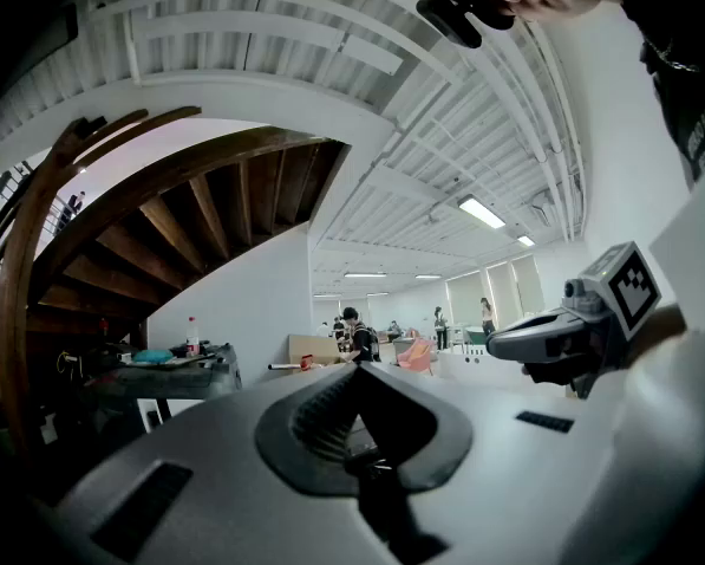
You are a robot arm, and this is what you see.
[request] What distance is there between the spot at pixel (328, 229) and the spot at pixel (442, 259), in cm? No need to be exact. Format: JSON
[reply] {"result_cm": 382}
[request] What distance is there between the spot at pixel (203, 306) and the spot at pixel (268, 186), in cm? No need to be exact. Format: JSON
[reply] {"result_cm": 134}
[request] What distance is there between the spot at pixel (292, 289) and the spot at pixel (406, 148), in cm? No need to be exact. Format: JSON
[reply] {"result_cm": 191}
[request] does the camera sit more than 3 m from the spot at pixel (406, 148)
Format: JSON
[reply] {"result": false}
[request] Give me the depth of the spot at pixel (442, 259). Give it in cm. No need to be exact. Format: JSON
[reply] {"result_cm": 477}
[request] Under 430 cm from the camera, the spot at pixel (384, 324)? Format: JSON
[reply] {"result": false}
